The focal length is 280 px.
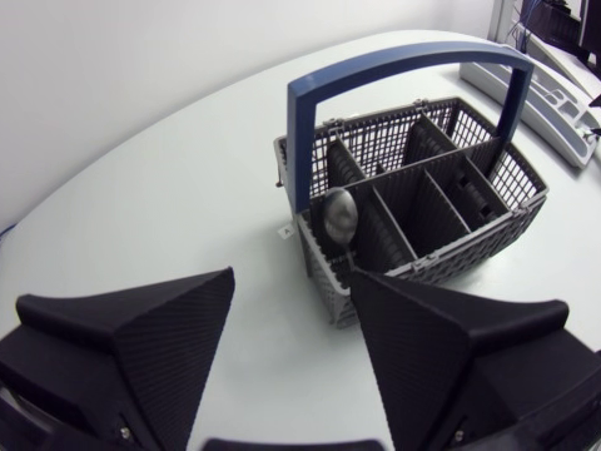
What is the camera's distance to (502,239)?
210 mm

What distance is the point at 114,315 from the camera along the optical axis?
0.049 metres

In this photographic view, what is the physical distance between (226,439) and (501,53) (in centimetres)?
38.8

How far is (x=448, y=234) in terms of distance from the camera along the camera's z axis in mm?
215

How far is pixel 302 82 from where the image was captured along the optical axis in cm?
12.9

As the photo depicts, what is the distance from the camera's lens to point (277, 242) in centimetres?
32.1

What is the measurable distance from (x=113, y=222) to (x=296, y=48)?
0.539m

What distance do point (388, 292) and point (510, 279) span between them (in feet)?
0.943

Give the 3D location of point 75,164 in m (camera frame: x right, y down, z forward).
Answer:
(-0.460, -0.115, 0.438)

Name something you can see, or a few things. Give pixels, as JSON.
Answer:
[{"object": "cutlery basket", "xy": [453, 238]}]

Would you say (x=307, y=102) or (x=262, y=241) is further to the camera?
(x=262, y=241)

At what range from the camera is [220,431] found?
0.212 m

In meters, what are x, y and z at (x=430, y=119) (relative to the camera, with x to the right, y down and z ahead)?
(0.134, -0.106, 0.256)

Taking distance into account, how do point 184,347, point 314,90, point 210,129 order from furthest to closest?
point 210,129
point 314,90
point 184,347

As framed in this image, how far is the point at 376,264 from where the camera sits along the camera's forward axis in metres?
0.237

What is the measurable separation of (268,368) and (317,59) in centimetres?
60.9

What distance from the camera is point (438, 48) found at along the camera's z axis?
125mm
